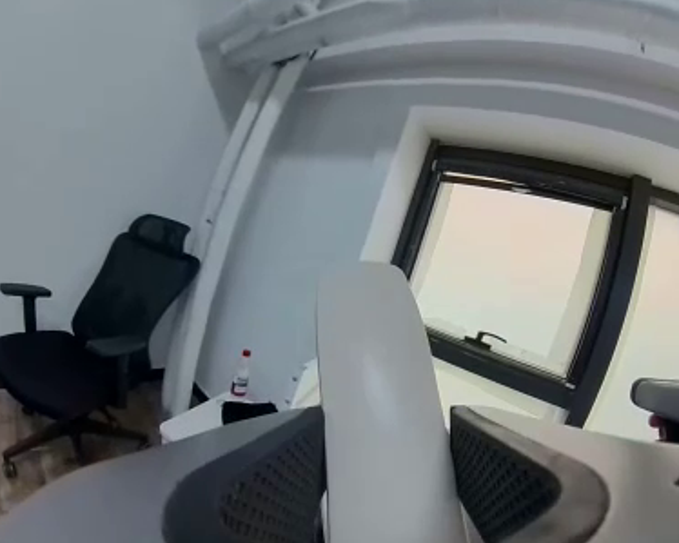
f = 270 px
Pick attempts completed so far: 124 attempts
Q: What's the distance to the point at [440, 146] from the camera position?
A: 1204 millimetres.
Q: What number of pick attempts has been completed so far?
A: So far, 124 attempts have been completed.
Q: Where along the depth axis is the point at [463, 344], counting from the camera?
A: 1058 millimetres.
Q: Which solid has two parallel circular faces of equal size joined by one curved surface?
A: A cylinder
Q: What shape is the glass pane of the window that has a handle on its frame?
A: Roughly rectangular
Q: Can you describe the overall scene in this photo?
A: A tilted wide-angle view shows the corner of a room with pale walls, a black office chair on the left and a dark-framed window on the right. A bottle with a red cap stands on a white surface near the wall. Grey and black parts of the gripper fill the bottom of the picture.
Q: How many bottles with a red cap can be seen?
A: There is one bottle with a red cap.
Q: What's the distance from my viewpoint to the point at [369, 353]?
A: 104 millimetres.
